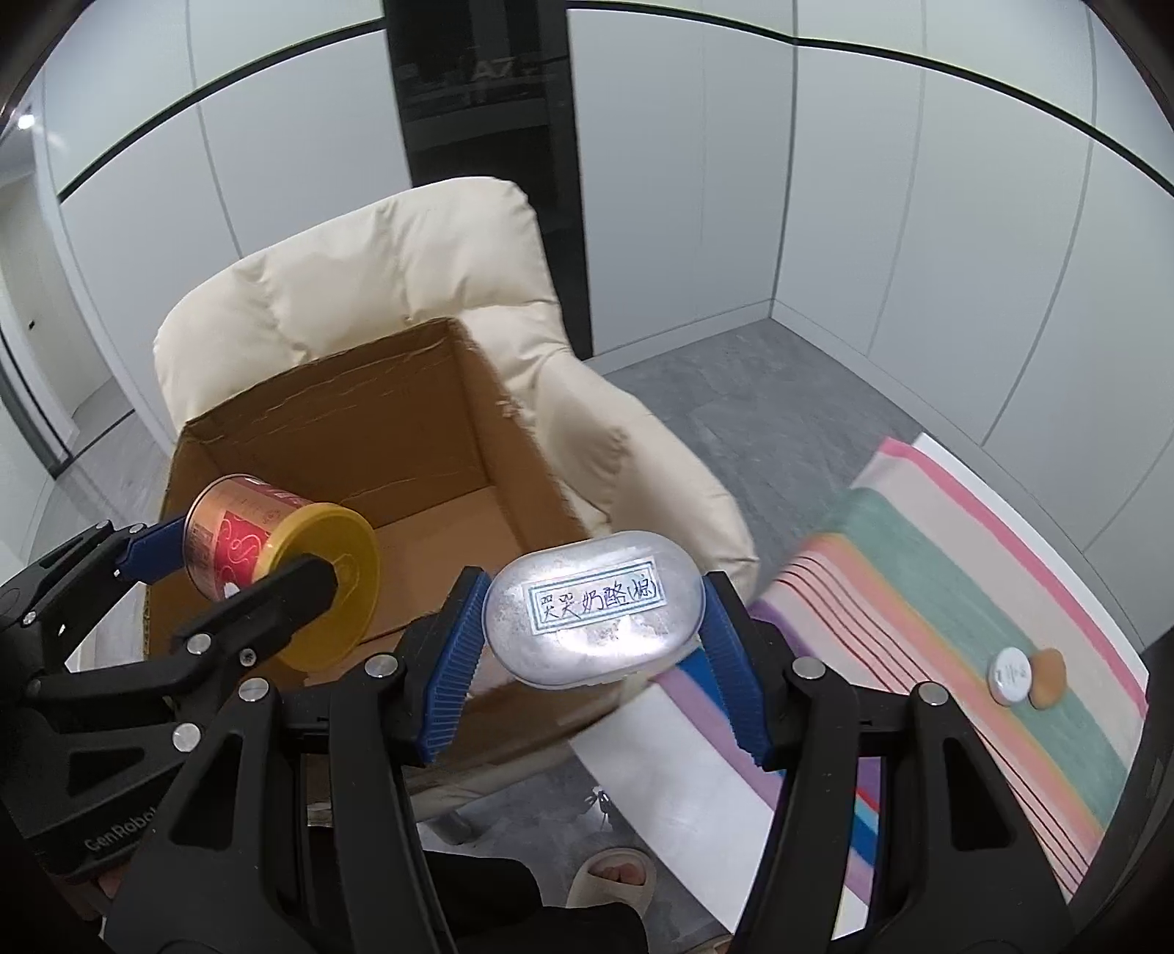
How much length does the handwritten label seen at (605, 594) have? (in mm) Roughly is fine. Leave out the unit.
Answer: 34
how wide would u say the handwritten label seen at (605, 594) is
(in mm) Roughly is fine. Leave out the unit.
Answer: 13
Say the depth of the cream padded armchair seen at (458, 246). (in mm) Roughly is fine. Leave out the unit.
Answer: 467
Please report the distance between the lens and the cardboard box seen at (401, 428). (in mm) Roughly is fine. Leave out the unit.
Answer: 412
How far away does the handwritten label seen at (605, 594) sit from the point where this was shot? (in mm) Roughly is fine. Leave out the unit.
Answer: 109
